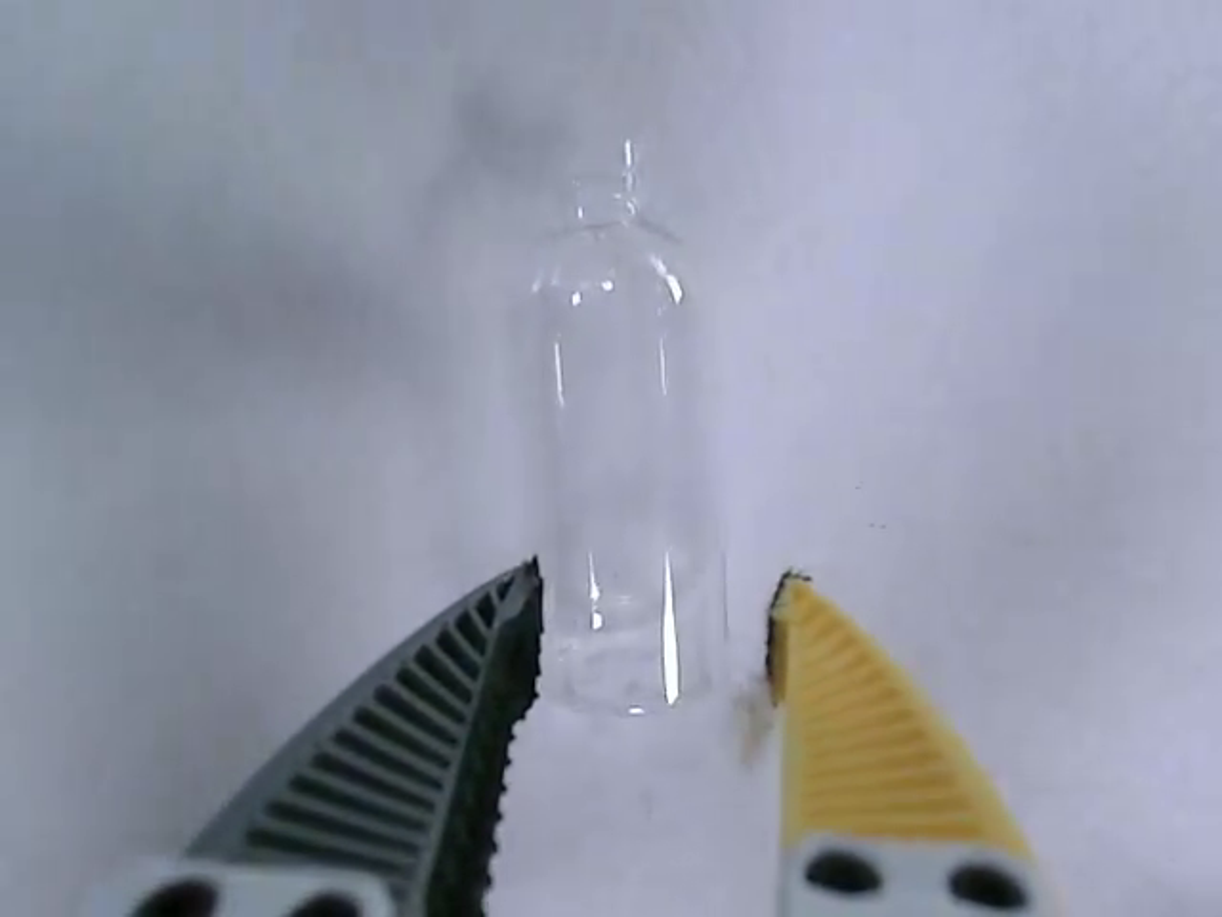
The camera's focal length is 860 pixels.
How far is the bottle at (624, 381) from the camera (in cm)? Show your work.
True span: about 12.6 cm
Opposite edges: (617, 173), (636, 713)
Apparent span = sqrt((636 - 617)^2 + (713 - 173)^2) = 540 px
Distance = focal length * true span / apparent span = 860 * 12.6 / 540 = 20.1 cm
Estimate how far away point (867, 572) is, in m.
0.213
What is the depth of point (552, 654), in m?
0.203
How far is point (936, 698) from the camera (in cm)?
21.9
